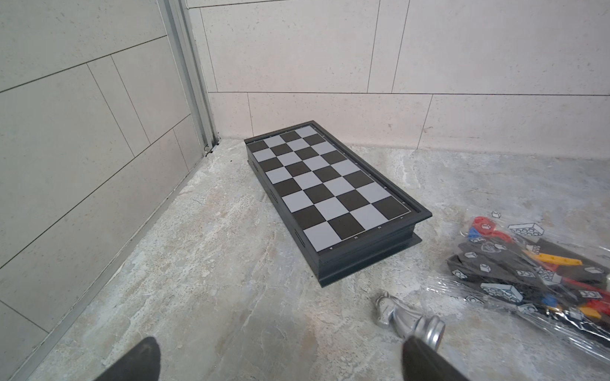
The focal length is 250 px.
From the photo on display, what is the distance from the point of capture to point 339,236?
0.799ft

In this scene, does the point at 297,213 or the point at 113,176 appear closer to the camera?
the point at 297,213

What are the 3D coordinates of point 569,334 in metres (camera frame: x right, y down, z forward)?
(0.192, 0.099, 0.199)

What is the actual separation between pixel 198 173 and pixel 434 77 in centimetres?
38.9

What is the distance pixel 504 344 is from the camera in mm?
209

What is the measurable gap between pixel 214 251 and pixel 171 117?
273mm

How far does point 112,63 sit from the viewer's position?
314 millimetres

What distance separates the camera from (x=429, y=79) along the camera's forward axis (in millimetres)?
409

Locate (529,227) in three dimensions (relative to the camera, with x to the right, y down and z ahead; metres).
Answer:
(0.230, 0.037, 0.284)

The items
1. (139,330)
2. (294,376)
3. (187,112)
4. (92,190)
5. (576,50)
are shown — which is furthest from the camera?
(187,112)

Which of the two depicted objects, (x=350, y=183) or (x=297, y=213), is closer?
(x=297, y=213)

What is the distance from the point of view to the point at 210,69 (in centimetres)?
45.3

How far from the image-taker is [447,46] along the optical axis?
1.260 feet

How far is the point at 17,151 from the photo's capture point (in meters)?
0.22

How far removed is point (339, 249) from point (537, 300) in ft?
0.49

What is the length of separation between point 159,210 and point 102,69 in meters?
0.20

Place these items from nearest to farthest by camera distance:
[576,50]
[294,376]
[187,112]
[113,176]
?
[294,376] → [113,176] → [576,50] → [187,112]

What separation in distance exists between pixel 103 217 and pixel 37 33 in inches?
7.79

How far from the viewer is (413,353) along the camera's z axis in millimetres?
85

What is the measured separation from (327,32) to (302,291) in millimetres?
352

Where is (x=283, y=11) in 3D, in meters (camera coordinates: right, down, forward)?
(-0.036, -0.250, 0.389)

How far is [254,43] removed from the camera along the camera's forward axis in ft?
1.37

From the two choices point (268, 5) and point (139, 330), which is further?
point (268, 5)
